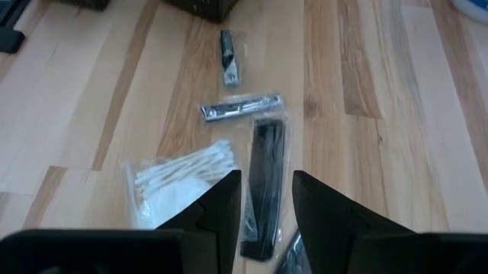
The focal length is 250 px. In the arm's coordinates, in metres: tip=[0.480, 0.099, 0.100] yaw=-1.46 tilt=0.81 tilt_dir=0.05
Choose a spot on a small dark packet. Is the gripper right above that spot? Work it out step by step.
Small dark packet: pixel (228, 56)
Going straight down, the gripper lands at: (248, 215)
Offset right in the picture ≈ -0.021 m
Offset up in the picture ≈ 0.164 m
Picture right, in the arm's axes = (cos(yaw), sin(yaw)) = (cos(-1.46), sin(-1.46)) = (0.111, -0.994)
Picture up, in the arm's axes = (-sin(yaw), cos(yaw)) = (0.994, 0.111)
Move = offset right · picture right + offset up · picture up = -0.021 · (0.111, -0.994) + 0.164 · (0.994, 0.111) = (0.161, 0.039) m
New position = tip + move = (0.480, 0.099) + (0.161, 0.039) = (0.641, 0.138) m
Length of the move = √(0.161² + 0.039²) = 0.166 m
Lined up (within 0.02 m)? 0.166 ≥ 0.02, so no
